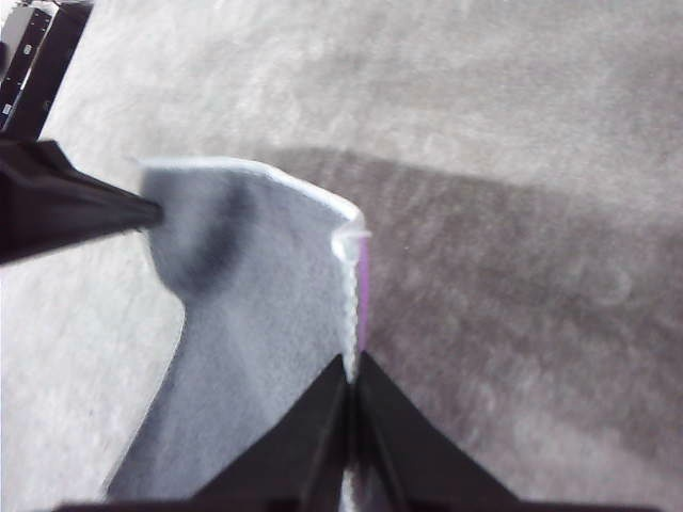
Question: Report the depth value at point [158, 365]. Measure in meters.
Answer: 0.341 m

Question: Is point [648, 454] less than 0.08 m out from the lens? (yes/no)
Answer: No

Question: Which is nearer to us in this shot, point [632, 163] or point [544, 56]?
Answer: Point [632, 163]

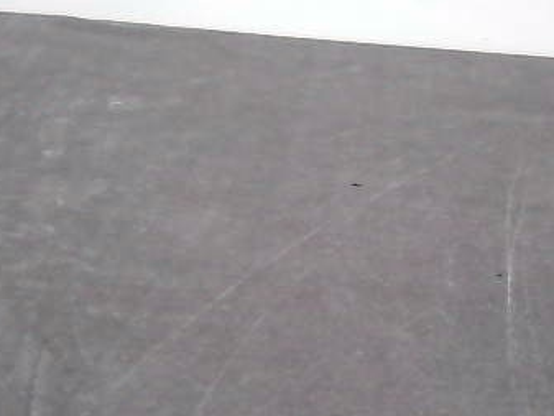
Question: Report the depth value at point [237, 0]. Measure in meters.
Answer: 0.694 m

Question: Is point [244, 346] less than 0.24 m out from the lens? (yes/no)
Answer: No

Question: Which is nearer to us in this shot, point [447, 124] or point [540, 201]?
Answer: Point [540, 201]

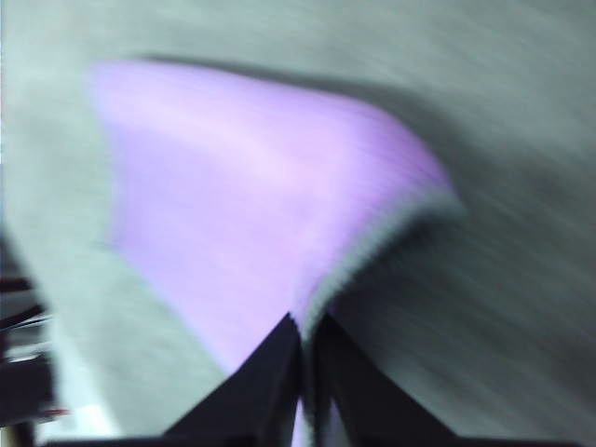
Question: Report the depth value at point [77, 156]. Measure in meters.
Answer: 0.363 m

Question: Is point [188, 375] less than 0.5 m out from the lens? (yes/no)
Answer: Yes

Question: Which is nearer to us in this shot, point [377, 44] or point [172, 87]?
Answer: Point [377, 44]

